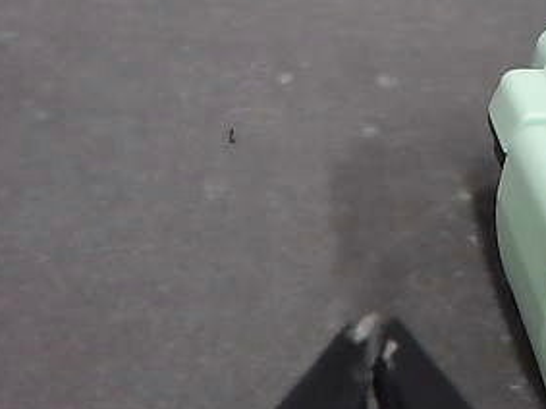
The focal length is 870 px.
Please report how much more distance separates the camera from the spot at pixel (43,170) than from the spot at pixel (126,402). Compared with the spot at pixel (126,402), the spot at pixel (43,170) is farther from the lens by 0.130 m.
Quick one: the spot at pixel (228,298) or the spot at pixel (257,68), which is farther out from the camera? Comparing the spot at pixel (257,68) with the spot at pixel (228,298), the object at greater depth is the spot at pixel (257,68).
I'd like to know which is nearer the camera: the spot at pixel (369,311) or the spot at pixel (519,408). Depth-wise, of the spot at pixel (369,311) and the spot at pixel (519,408), the nearer is the spot at pixel (519,408).
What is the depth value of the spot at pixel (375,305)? Seen from the camera, the spot at pixel (375,305) lies at a depth of 0.354 m.
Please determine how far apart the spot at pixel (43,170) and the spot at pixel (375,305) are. The distance of the spot at pixel (43,170) from the spot at pixel (375,305) is about 0.183 m.
